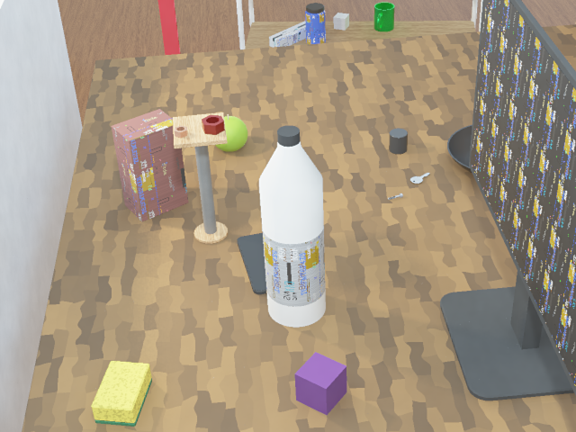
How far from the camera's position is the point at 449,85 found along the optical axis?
197.9 cm

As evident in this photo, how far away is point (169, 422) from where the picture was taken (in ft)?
4.04

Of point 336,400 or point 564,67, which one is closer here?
point 564,67

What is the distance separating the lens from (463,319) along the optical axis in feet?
4.45

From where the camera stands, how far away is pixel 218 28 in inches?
154.52

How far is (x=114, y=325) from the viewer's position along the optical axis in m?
1.39

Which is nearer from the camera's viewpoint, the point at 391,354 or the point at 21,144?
the point at 391,354

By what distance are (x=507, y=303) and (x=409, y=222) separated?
10.21 inches

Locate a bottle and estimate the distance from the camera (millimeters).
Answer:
(292, 233), 1274 millimeters

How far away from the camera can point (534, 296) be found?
3.902 feet

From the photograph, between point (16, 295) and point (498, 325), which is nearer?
point (498, 325)

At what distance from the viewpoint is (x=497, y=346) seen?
51.47 inches

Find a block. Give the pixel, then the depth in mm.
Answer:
(320, 382), 1210 mm

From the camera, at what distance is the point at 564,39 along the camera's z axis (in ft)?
7.02

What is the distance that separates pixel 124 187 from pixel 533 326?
74.3 centimetres

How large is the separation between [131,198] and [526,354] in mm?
721

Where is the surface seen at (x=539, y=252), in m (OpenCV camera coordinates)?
(0.314, 0.046, 1.152)

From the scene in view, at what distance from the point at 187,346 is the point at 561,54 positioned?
0.67 metres

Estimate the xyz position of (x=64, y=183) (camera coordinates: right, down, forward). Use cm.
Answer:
(-48.1, -7.1, 198.2)
